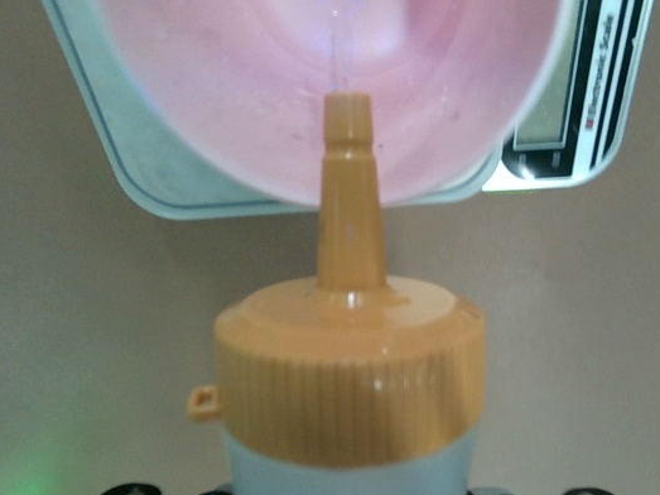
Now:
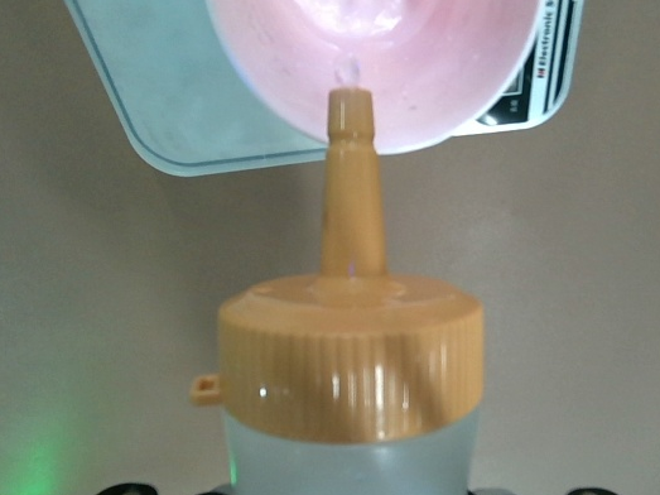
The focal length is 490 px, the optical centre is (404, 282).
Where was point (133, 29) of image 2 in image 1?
[124, 55]
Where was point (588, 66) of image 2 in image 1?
[644, 118]
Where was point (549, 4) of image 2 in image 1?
[603, 45]
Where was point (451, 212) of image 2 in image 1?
[477, 272]
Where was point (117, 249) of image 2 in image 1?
[109, 290]
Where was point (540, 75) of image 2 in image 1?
[589, 125]
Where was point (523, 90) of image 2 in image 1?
[567, 141]
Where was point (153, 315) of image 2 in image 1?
[144, 362]
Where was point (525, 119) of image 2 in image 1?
[568, 174]
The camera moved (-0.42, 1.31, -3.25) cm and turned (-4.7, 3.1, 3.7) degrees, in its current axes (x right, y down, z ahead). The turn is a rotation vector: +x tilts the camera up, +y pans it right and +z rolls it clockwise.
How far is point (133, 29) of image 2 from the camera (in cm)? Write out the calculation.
Same point in image 1: (124, 55)
Lens distortion: small
With the camera's turn undone = (124, 55) rotated by (4.7, -3.1, -3.7) degrees = (58, 16)
Shift in x = 58 - 133 = -75 px
Pixels from centre = 58 - 404 = -346 px
Depth = (focal length * move right - pixels from centre * move ahead) / shift = (490 * (-0.42) - (-346) * (-3.25)) / (-75) = (-205.8 - 1124.5) / (-75) = -1330.3 / (-75) = 17.7 cm
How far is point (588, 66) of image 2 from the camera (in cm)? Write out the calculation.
Same point in image 1: (644, 118)
Lens distortion: small
With the camera's turn undone = (644, 118) rotated by (4.7, -3.1, -3.7) degrees = (607, 62)
Shift in x = 607 - 588 = 19 px
Pixels from centre = 607 - 404 = 203 px
Depth = (focal length * move right - pixels from centre * move ahead) / shift = (490 * (-0.42) - 203 * (-3.25)) / 19 = (-205.8 - (-659.75)) / 19 = 453.95 / 19 = 23.9 cm
